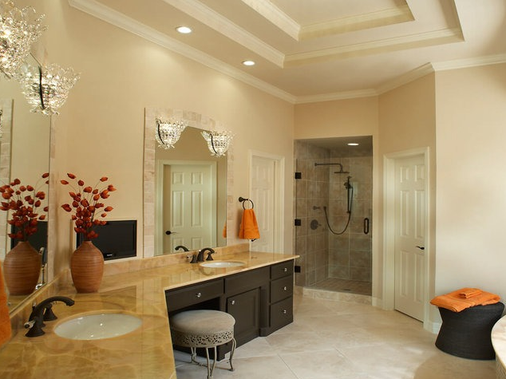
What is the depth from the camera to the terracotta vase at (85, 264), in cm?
236.7
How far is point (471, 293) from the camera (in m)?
3.596
